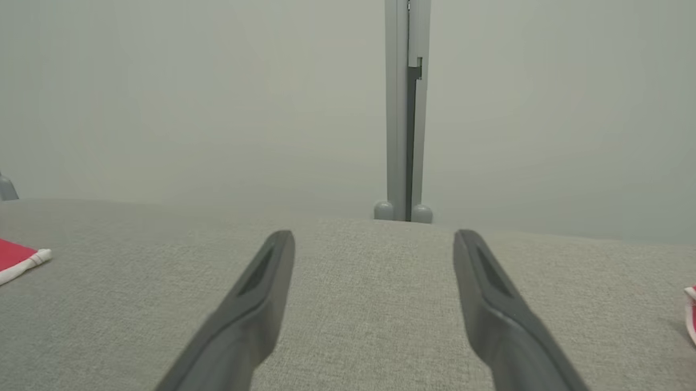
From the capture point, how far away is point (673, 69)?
528 millimetres

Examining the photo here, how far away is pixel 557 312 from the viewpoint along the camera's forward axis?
0.265 metres

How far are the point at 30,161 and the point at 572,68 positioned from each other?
1.144 metres

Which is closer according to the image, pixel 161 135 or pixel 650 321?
pixel 650 321

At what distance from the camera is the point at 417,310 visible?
273mm

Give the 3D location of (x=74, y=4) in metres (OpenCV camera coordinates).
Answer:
(-0.506, -0.354, 0.748)

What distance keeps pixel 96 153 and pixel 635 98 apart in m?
1.023

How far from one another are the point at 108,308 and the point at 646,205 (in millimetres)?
729

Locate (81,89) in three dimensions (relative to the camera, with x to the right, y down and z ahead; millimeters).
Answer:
(-542, -216, 823)

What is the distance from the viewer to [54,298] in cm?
30.4

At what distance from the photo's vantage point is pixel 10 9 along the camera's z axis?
2.579 feet

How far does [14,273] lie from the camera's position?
33.3 centimetres

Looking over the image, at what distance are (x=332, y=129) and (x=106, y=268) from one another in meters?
0.454

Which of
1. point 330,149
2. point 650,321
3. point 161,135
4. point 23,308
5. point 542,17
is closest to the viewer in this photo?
point 650,321

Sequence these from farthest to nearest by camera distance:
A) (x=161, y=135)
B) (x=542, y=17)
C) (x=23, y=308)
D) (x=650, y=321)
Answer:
1. (x=161, y=135)
2. (x=542, y=17)
3. (x=23, y=308)
4. (x=650, y=321)

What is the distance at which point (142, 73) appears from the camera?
773 millimetres

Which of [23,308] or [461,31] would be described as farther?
[461,31]

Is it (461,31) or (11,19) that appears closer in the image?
(461,31)

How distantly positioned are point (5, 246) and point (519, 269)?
18.05 inches

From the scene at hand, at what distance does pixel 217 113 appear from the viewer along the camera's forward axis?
0.767 metres

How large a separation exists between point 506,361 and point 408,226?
1.157ft

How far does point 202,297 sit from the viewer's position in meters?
0.297

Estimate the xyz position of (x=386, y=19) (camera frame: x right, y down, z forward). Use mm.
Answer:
(58, -275, 622)
